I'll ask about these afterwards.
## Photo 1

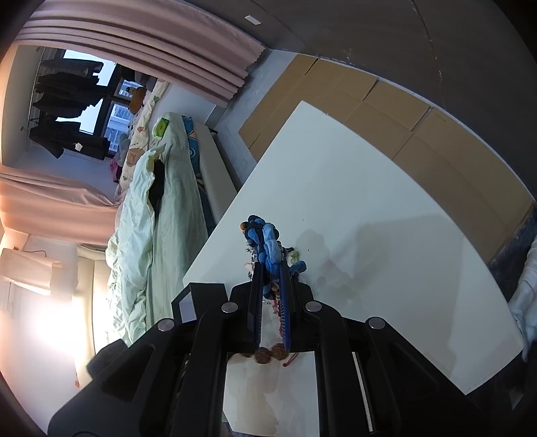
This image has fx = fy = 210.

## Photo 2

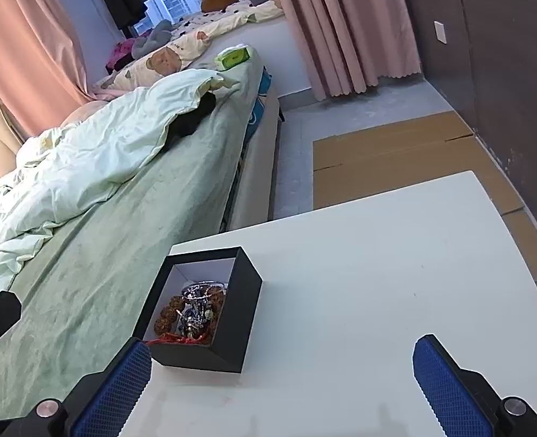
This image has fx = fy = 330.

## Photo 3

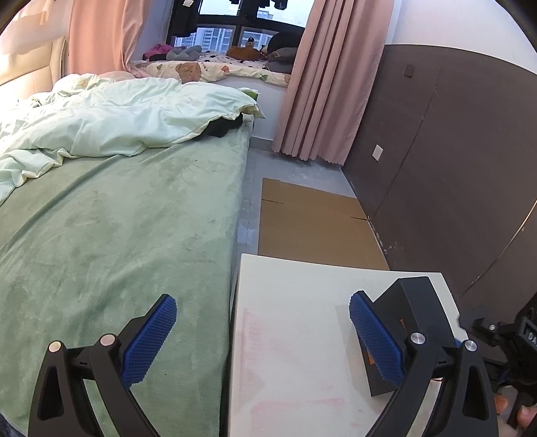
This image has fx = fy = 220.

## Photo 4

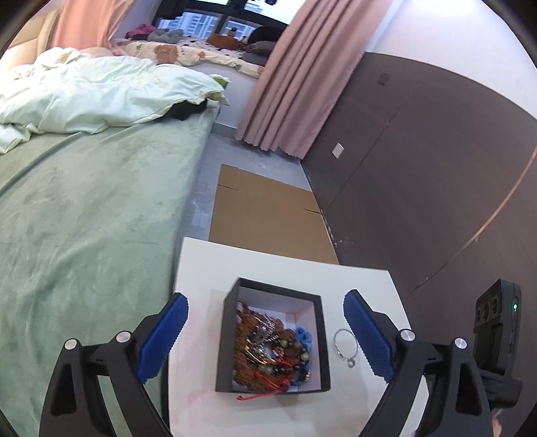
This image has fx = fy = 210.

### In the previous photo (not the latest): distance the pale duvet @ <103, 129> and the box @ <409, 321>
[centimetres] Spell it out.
seventy centimetres

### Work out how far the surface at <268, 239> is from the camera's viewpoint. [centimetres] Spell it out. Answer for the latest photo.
one hundred three centimetres

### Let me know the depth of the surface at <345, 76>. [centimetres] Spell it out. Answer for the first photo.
seventy-three centimetres

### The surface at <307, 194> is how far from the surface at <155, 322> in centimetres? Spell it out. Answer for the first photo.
seventy-five centimetres

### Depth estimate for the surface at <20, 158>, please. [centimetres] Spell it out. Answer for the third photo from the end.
one hundred thirty-nine centimetres

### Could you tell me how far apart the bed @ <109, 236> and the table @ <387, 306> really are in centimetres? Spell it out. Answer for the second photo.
fifty-six centimetres

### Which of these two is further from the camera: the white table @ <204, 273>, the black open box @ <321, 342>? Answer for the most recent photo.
the white table

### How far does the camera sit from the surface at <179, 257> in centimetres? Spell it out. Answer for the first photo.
fifty-two centimetres

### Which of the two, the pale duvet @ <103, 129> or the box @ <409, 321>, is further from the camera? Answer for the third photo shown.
the pale duvet

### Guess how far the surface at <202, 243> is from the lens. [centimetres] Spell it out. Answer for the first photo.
fifty-nine centimetres

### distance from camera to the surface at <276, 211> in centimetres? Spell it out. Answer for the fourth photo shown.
one hundred twenty-one centimetres

